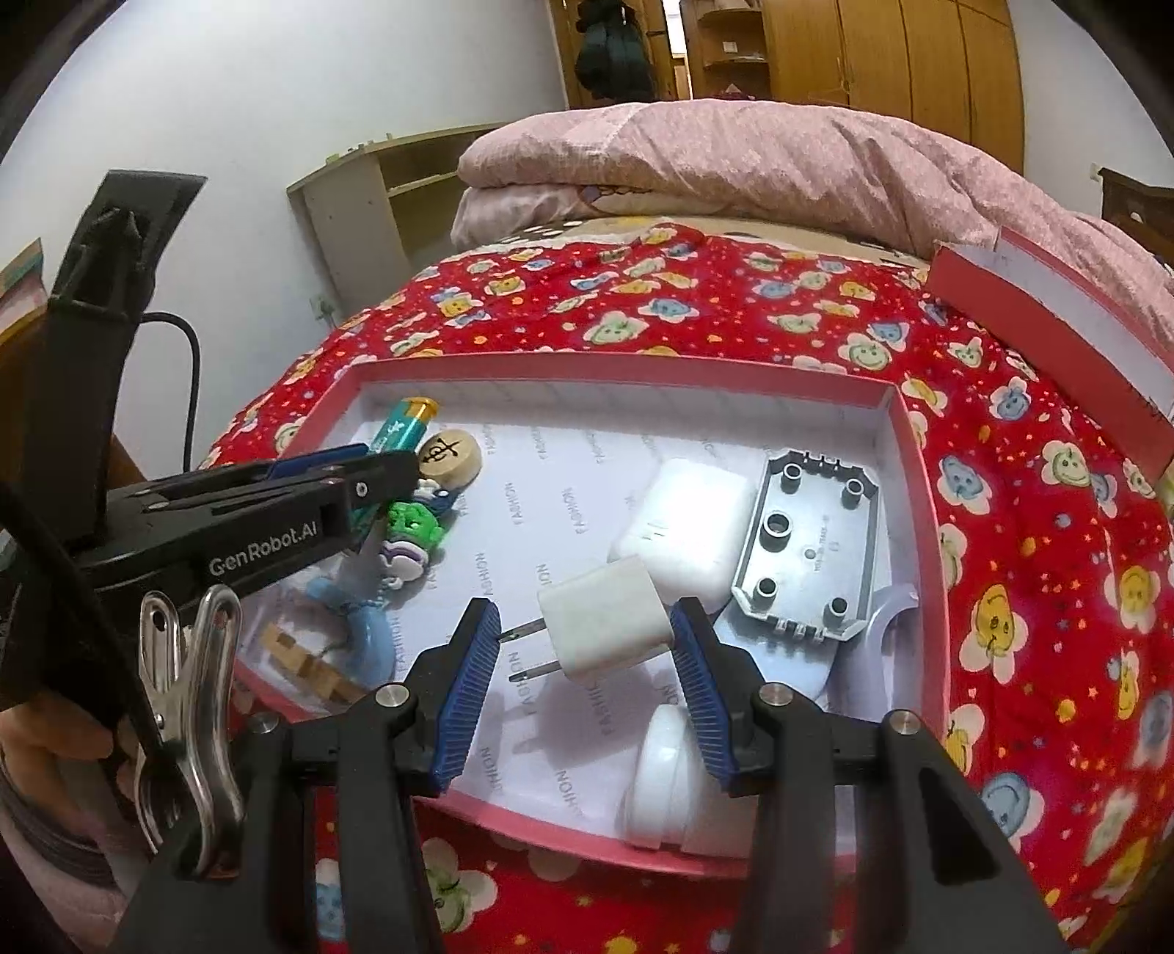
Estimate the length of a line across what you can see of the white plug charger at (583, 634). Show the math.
Physical size ≈ 2.6 cm
Edge pixels: (563, 581), (600, 677)
Apparent size = √((600 − 563)² + (677 − 581)²) = 103 px
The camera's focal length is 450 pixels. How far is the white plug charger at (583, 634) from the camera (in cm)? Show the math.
Depth = focal length × physical size / apparent size = 450 × 2.6 / 103 = 11.4 cm
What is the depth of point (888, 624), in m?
0.120
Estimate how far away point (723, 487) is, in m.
0.150
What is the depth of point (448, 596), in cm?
16.6
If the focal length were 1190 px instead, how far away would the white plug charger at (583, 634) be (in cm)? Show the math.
Depth = focal length × physical size / apparent size = 1190 × 2.6 / 103 = 30.0 cm
